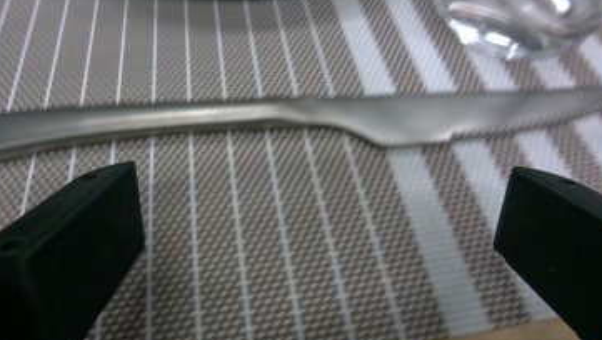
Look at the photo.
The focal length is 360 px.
The distance from the camera to the knife at x=265, y=120 is 4.6 inches.
The distance from the camera to point x=399, y=339 is 3.7 inches.
The distance from the camera to point x=322, y=300 is 3.8 inches.
The distance from the camera to point x=254, y=234 is 4.1 inches.
The distance from the camera to point x=127, y=190 is 3.0 inches.
